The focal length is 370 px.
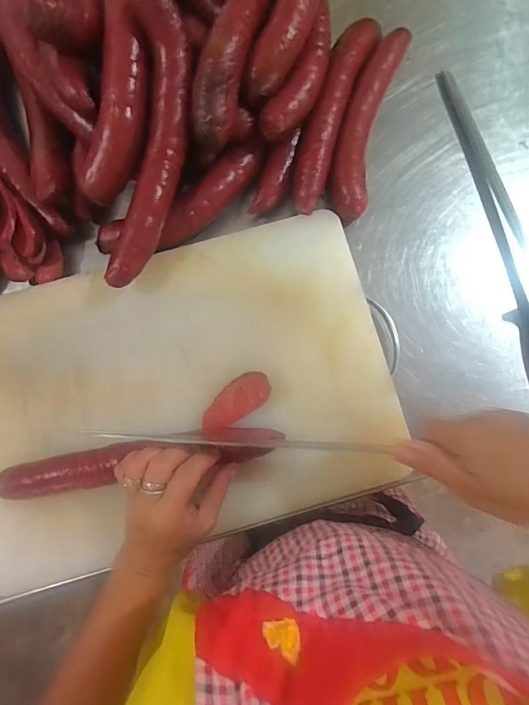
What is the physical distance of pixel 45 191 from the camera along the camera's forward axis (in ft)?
1.272

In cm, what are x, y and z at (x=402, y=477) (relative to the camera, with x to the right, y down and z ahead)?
(13.3, 12.1, 36.2)

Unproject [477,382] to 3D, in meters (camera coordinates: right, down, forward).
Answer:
(0.233, 0.033, 0.411)

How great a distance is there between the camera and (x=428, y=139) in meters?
0.453

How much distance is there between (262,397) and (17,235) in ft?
1.023

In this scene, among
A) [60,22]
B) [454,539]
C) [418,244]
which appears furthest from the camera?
[454,539]

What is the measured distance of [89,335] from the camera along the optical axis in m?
0.401

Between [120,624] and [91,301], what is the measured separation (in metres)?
0.303

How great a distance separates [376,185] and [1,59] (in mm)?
478

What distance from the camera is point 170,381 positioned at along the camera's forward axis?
1.273ft

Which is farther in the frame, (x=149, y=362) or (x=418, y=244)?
(x=418, y=244)

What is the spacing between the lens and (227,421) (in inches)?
14.16

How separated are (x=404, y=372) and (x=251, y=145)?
0.301 m

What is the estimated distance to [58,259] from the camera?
42.7 cm

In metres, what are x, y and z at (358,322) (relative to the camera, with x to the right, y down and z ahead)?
(0.099, -0.031, 0.392)

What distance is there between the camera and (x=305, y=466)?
380 millimetres

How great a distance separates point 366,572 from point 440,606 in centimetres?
4.9

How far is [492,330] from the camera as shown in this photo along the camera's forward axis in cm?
41.8

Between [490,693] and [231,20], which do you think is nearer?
[490,693]

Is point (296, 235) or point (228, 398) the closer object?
point (228, 398)

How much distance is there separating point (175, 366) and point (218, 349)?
0.048m

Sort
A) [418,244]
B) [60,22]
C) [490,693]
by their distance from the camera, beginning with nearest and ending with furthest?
[490,693] < [60,22] < [418,244]

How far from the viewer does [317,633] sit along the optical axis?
205 millimetres
